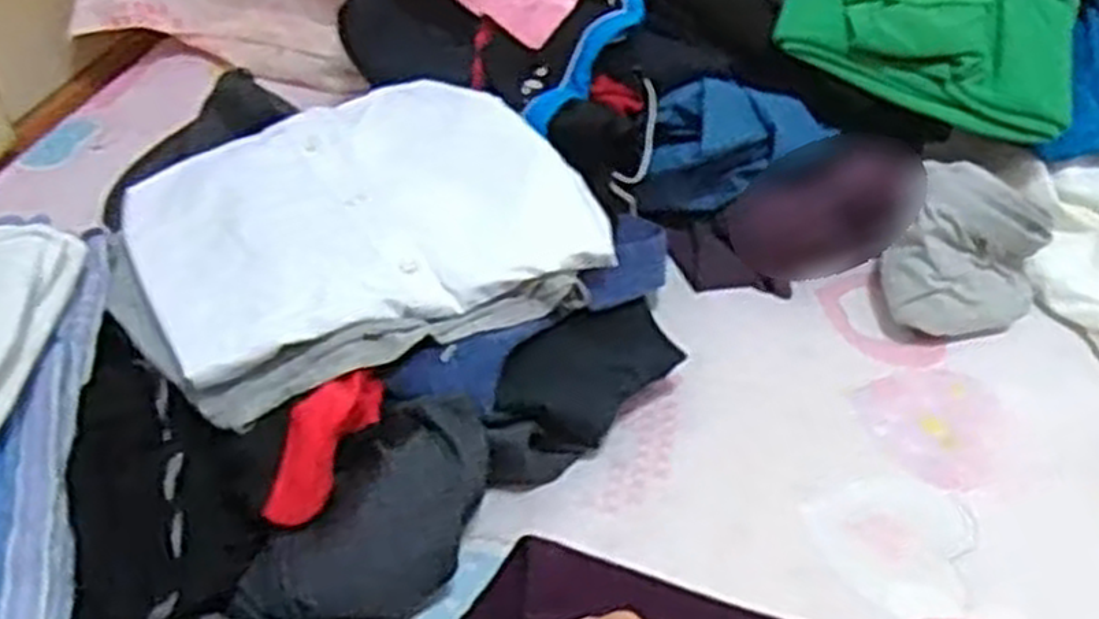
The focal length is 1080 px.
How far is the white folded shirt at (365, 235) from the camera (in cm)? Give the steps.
Edge pixels: (138, 283), (564, 161)
Actual size ≈ 28.7 cm
Size in pixels = √((564 − 138)² + (283 − 161)²) = 443 px
Depth = focal length × actual size / size in pixels = 1080 × 28.7 / 443 = 70.0 cm
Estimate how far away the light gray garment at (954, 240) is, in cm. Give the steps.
Edge pixels: (997, 176), (920, 335)
Actual size ≈ 12.1 cm
Size in pixels = √((997 − 920)² + (335 − 176)²) = 177 px
Depth = focal length × actual size / size in pixels = 1080 × 12.1 / 177 = 73.8 cm
